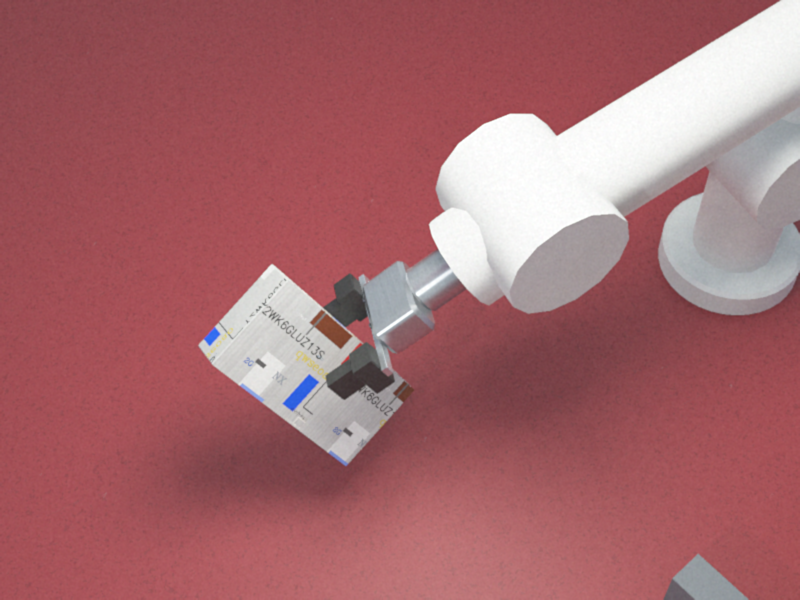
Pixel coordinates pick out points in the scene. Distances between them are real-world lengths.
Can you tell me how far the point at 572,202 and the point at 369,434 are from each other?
29.4 centimetres

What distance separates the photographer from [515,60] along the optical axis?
1418mm

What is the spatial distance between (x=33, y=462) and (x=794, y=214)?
753 mm

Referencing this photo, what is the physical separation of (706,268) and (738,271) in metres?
0.031

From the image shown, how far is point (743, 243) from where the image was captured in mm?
1143

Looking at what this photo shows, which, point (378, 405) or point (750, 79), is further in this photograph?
point (378, 405)

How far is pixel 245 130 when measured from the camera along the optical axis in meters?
1.361

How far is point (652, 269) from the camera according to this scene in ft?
4.037

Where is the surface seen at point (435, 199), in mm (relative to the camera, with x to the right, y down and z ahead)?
(39, -111, 1293)

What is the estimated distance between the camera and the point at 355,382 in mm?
958

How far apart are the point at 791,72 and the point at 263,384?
0.496 meters

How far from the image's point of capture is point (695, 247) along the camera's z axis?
1.201m

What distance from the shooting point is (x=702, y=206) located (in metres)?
1.164

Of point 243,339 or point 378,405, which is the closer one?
point 243,339

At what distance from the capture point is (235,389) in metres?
1.156

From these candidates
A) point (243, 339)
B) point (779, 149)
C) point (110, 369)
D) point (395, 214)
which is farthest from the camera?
point (395, 214)

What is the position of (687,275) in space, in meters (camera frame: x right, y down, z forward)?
(0.290, -0.025, 1.182)
